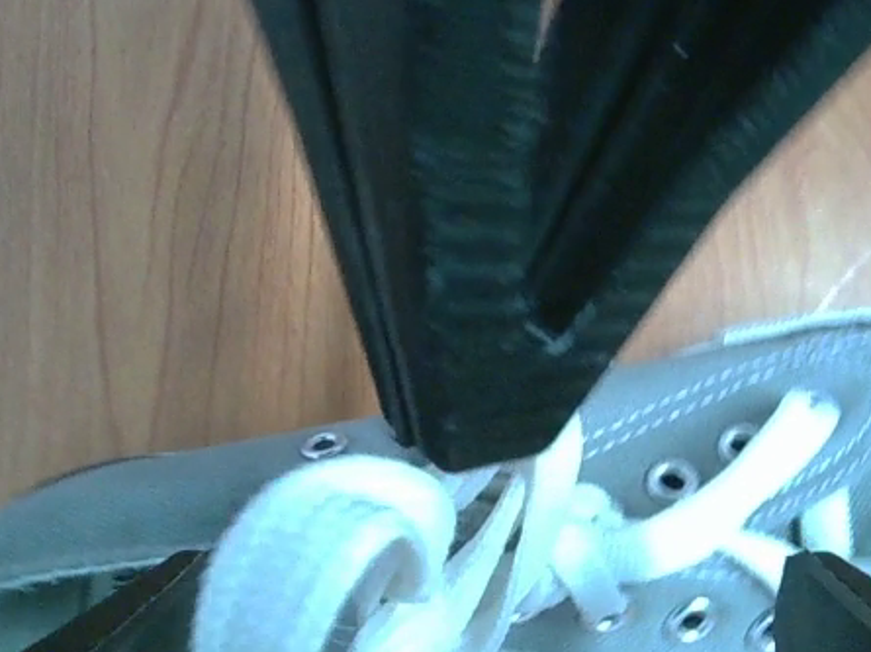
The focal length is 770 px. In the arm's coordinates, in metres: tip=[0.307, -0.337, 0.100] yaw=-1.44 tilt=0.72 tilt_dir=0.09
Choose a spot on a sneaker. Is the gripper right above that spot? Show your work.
Sneaker: at (562, 605)
Going straight down, the gripper lands at: (504, 595)
Offset right in the picture ≈ 0.011 m
Offset up in the picture ≈ -0.003 m
Picture right, in the arm's axes = (cos(yaw), sin(yaw)) = (cos(-1.44), sin(-1.44)) = (0.130, -0.991)
Picture up, in the arm's axes = (-sin(yaw), cos(yaw)) = (0.991, 0.130)
Move = offset right × picture right + offset up × picture up = 0.011 × (0.130, -0.991) + (-0.003) × (0.991, 0.130) = (-0.002, -0.011) m
New position = tip + move = (0.307, -0.337) + (-0.002, -0.011) = (0.305, -0.348) m
Distance to move = √((-0.002)² + (-0.011)²) = 0.011 m
Lined up (within 0.02 m)? 0.011 < 0.02, so yes
